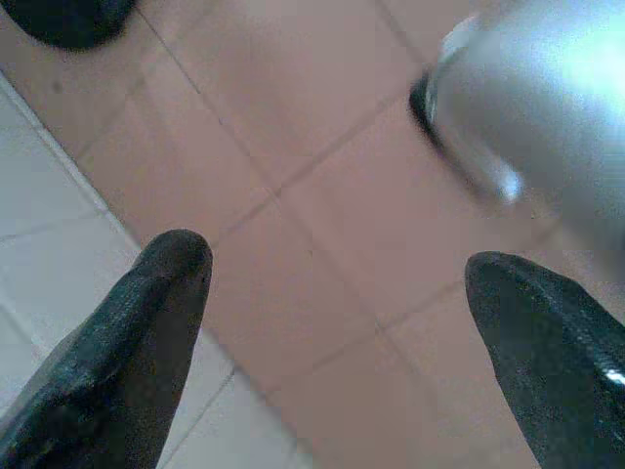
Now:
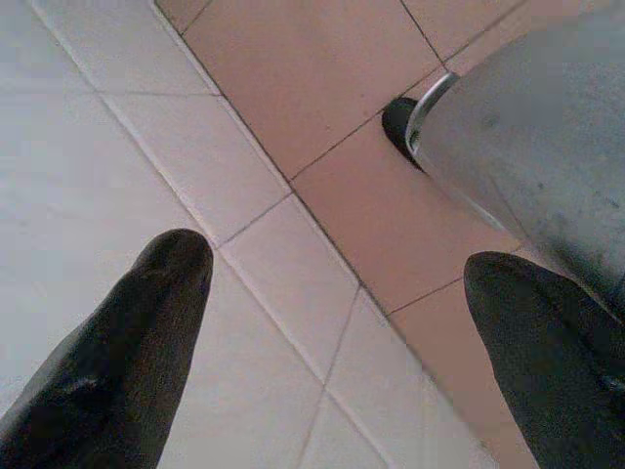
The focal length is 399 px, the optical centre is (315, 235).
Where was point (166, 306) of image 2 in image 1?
on the gripper
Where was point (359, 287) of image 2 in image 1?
[238, 368]
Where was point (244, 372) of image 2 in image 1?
out of view
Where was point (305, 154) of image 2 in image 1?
hidden
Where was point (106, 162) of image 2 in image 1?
out of view
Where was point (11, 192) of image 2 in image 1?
out of view
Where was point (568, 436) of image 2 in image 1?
on the gripper
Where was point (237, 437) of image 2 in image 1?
out of view
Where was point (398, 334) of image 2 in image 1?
[274, 410]
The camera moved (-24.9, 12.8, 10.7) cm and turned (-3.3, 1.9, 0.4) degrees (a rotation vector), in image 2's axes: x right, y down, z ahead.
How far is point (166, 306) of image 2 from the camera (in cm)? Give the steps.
Match in image 1: it moves with the camera, so can't triangulate
Depth ≈ 7.1 cm
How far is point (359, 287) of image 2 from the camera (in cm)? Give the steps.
Match in image 1: (238, 368)
Lens distortion: small
Without the rotation = (238, 368) rotated by (3.3, -1.9, -0.4) degrees = (226, 344)
Parallax in x = 226 − 359 = -133 px
Pixels from centre = 226 − 315 = -89 px
Depth = (focal length × move right − pixels from centre × move ahead) ÷ parallax = (399 × (-24.9) − (-89) × 10.7) ÷ (-133) = (-9935.1 − (-952.3)) ÷ (-133) = -8982.8 ÷ (-133) = 67.5 cm
